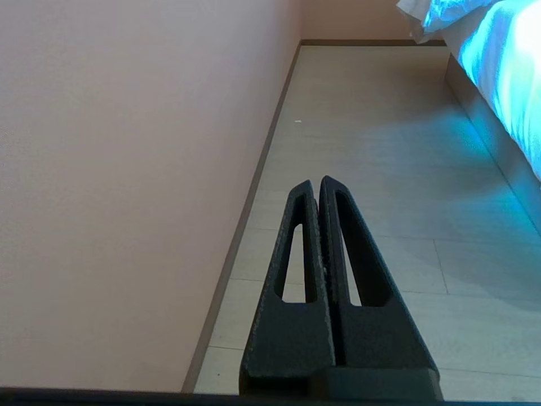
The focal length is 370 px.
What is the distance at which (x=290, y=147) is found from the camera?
1.488m

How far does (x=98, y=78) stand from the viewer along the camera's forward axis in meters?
0.418

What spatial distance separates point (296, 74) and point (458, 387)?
72.19 inches

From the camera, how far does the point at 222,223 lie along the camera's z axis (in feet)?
3.022

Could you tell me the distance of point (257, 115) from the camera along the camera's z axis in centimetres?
126.9

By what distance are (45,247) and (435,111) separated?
1.723 metres

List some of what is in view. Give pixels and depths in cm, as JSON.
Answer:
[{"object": "floor", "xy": [374, 141], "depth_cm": 148.9}, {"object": "wall", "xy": [93, 170], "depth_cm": 41.7}]

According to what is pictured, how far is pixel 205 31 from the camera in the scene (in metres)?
0.747

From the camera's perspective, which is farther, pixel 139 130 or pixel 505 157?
pixel 505 157

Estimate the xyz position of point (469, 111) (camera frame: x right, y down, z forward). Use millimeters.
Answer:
(879, -402, 1587)

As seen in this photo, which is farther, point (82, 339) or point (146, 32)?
point (146, 32)

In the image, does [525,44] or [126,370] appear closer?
[126,370]

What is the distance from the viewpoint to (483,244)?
39.57 inches

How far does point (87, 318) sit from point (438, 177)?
1193 millimetres

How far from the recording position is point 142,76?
512 mm

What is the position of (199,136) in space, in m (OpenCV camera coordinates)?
(-0.140, -0.133, 0.738)

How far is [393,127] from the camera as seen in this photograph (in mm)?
1578

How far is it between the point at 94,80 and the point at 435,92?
1822 mm
